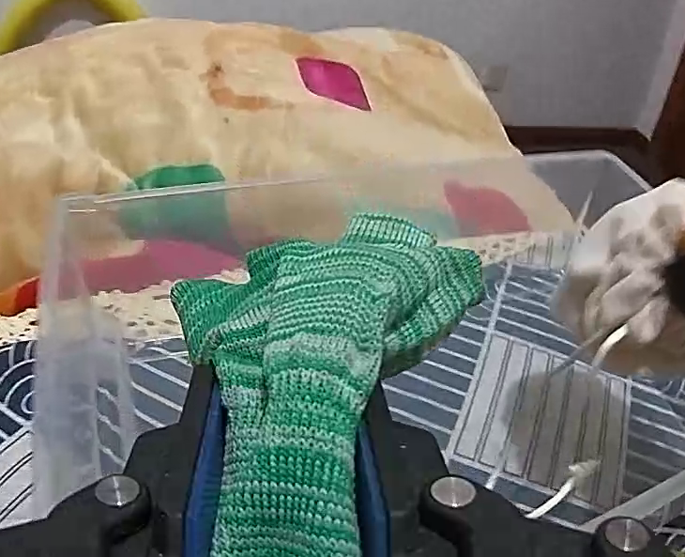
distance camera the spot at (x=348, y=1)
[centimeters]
The distance between the lens and the spot at (x=348, y=1) is 143.9 centimeters.
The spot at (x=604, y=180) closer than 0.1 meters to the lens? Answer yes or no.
No.
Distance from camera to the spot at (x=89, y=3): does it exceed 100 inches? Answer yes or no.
No.
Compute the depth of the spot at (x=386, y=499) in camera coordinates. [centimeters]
The camera sees the spot at (x=386, y=499) at a depth of 8.1 centimeters.
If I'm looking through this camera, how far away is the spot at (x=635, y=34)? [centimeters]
The camera sees the spot at (x=635, y=34) at a depth of 188.3 centimeters.
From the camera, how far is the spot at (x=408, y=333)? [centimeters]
The spot at (x=408, y=333) sits 12.1 centimeters from the camera.
